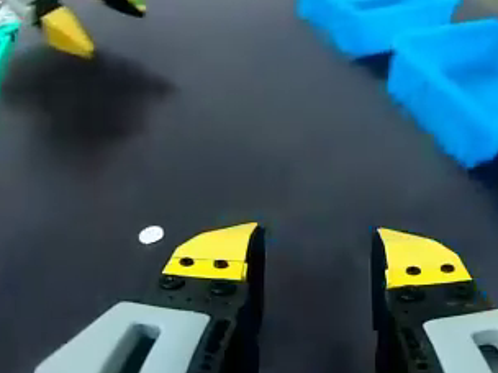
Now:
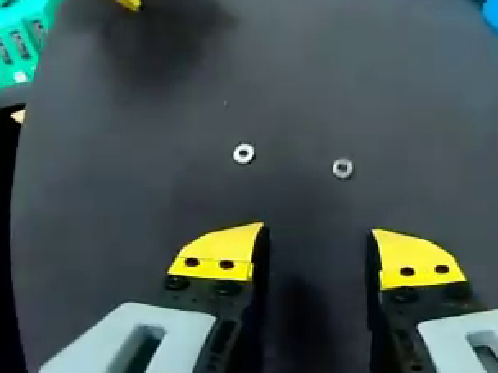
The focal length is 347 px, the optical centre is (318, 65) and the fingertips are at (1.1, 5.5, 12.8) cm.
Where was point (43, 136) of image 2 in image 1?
out of view
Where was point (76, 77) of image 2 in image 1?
[25, 137]
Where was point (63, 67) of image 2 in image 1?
[13, 126]
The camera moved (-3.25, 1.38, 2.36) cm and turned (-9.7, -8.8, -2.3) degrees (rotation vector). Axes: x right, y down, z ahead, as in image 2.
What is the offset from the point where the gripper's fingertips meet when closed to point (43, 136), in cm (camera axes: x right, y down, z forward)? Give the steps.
In image 1: out of view, so can't triangulate
Estimated depth ≈ 15.7 cm
Right of the camera ≈ -16.6 cm
Down from the camera ≈ 4.3 cm
Offset = (right, down, depth) - fingertips = (-16.6, 4.3, 15.7) - (1.1, 5.5, 12.8) = (-17.7, -1.2, 2.9) cm
Would closing now pinch that exact spot? no
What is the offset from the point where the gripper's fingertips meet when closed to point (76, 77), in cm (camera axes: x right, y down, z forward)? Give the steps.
In image 1: (25, 137)
Lens distortion: too large to triangulate
Estimated depth ≈ 19.2 cm
Right of the camera ≈ -16.3 cm
Down from the camera ≈ 0.8 cm
Offset = (right, down, depth) - fingertips = (-16.3, 0.8, 19.2) - (1.1, 5.5, 12.8) = (-17.4, -4.7, 6.4) cm
Would closing now pinch that exact spot? no
